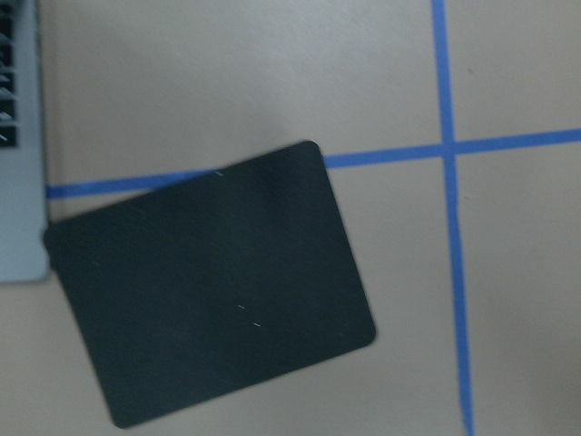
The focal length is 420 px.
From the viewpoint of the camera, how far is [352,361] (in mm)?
318

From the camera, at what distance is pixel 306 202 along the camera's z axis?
309 mm

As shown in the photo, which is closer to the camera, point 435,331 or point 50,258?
point 50,258

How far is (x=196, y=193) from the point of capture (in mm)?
304

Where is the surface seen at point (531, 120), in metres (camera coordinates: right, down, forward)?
(0.181, -0.072, 0.314)

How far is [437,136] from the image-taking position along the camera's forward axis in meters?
0.31

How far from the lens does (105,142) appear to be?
0.30 m

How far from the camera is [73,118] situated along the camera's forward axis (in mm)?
297

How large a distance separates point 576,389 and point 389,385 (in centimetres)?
15.0

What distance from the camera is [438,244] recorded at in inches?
12.46

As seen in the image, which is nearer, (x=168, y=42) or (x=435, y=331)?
(x=168, y=42)

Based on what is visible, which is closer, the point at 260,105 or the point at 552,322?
the point at 260,105

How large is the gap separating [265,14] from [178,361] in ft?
0.86

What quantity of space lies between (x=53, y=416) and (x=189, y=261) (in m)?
0.15

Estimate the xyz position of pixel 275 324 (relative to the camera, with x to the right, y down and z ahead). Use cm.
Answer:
(-1.1, 8.1, 31.2)

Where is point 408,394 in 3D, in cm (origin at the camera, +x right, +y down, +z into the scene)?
(9.1, 13.7, 32.2)

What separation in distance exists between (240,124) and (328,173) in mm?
73

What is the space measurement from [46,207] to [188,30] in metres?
0.16

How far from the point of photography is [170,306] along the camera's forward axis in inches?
12.12

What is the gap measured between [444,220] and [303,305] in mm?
124

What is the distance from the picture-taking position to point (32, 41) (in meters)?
0.29
